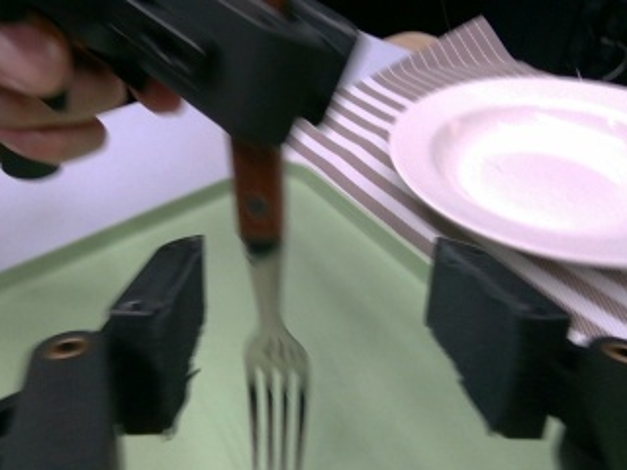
What's nearer the camera in this picture, point 594,255 or point 100,353? Answer in a sentence. Between point 594,255 and point 100,353, the one more in the foreground is point 100,353.
distance camera point 500,418
Answer in a sentence. From where the picture was taken, point 500,418 is about 7.8 centimetres away.
What is the direct line distance between point 353,343 and point 192,210? Tell me briefly. As the crow flies, point 353,343 to point 192,210 is 16.0 centimetres.
Next: point 81,259 or point 353,343, which is closer to the camera? Answer in a sentence. Point 81,259 and point 353,343 differ in depth, and the closer of them is point 353,343.
Please report the distance between the lens and point 396,138. Answer in a sentence. From where the picture was taken, point 396,138 is about 30.7 centimetres away.
Could you estimate how far point 192,210 is from the camera? Tell me briefly. The camera depth at point 192,210 is 31.3 centimetres.
